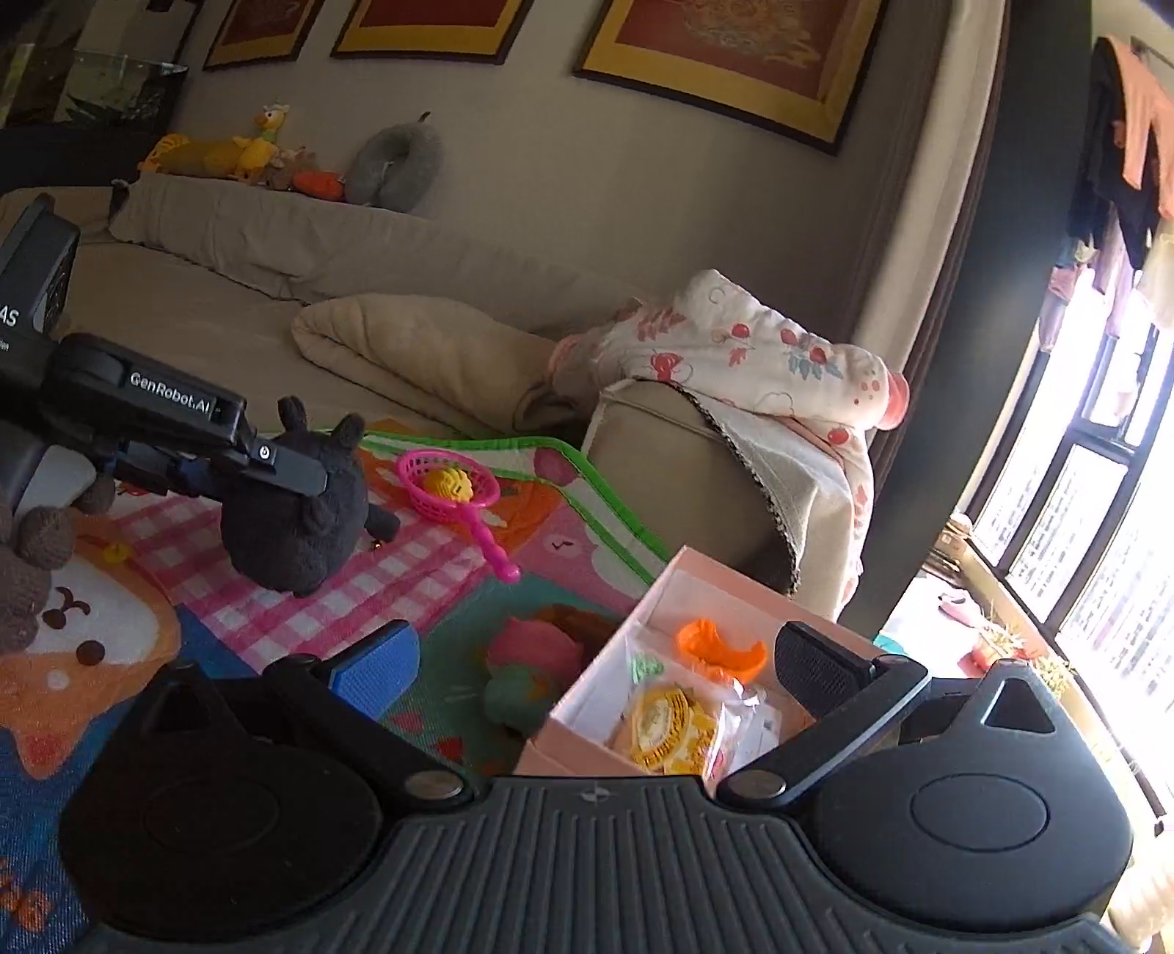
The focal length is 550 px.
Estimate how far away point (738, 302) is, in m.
0.557
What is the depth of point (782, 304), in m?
1.184
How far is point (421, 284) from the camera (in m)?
1.129
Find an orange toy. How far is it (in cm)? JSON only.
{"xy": [698, 641], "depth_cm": 34.7}
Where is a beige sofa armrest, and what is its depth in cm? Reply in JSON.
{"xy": [650, 442], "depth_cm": 47.7}
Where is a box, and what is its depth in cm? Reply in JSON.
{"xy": [695, 588], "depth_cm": 35.4}
